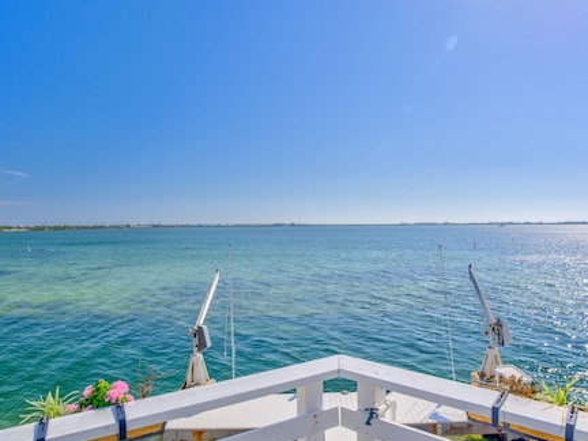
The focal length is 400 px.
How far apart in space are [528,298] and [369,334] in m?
11.9

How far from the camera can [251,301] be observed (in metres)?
21.7

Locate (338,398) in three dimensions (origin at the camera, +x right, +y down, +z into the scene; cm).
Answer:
(72, 277, 619)

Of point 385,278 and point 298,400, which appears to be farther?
point 385,278

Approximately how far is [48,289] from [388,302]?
2055 cm

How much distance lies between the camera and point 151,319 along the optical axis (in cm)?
1768

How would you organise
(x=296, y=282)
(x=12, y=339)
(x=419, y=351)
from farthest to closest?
(x=296, y=282)
(x=12, y=339)
(x=419, y=351)

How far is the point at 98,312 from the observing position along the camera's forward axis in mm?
19109

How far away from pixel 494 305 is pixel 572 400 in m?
10.9

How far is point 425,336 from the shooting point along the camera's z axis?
14.1m

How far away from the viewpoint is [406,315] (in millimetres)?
17345

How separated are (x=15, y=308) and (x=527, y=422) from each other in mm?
23906

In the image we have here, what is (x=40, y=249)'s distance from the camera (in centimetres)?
7147

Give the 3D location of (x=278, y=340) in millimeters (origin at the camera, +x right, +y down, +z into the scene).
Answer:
(-474, 4273, 14318)

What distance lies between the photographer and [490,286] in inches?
964

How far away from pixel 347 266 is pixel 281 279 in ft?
33.9

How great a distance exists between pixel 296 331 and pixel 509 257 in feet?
129

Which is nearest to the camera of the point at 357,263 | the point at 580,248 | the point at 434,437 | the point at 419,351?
the point at 434,437

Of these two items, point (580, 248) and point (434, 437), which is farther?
point (580, 248)

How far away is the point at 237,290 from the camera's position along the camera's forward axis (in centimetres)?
2576

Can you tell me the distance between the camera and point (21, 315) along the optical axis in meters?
19.0

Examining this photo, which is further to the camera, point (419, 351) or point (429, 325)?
point (429, 325)

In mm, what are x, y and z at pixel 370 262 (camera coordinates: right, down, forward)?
(8249, 4385, 41450)
